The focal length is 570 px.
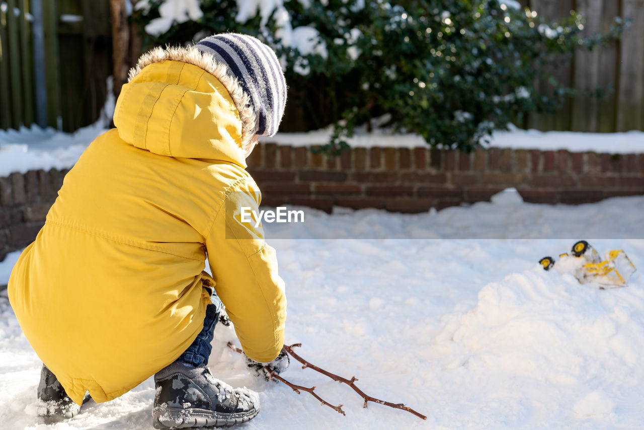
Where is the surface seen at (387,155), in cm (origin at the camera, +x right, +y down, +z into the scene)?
(44, -40, 385)

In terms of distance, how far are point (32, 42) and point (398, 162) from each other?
2629 mm

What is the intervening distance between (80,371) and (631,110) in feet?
13.8

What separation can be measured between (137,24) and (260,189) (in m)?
1.31

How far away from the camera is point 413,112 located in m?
3.49

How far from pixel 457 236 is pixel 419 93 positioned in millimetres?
890

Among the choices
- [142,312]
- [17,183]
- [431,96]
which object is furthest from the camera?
[431,96]

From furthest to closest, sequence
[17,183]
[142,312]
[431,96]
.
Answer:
1. [431,96]
2. [17,183]
3. [142,312]

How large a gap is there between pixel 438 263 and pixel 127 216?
6.29ft

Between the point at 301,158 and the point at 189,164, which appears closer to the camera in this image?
the point at 189,164

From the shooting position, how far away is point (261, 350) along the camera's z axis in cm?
150

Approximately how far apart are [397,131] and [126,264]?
2855 millimetres

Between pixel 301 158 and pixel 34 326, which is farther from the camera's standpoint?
pixel 301 158

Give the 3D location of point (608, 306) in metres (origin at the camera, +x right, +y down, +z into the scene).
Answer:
(1.00, 0.32, 2.00)

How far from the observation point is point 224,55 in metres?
1.51

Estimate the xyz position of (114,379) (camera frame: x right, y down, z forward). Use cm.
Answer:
(-50, 40, 138)

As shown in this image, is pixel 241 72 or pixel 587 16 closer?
pixel 241 72

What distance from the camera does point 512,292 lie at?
2025 millimetres

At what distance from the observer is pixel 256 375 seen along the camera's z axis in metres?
1.78

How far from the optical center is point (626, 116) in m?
4.21

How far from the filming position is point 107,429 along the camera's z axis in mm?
1474

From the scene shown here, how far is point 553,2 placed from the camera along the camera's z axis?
13.6 ft

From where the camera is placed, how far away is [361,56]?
3.64 m
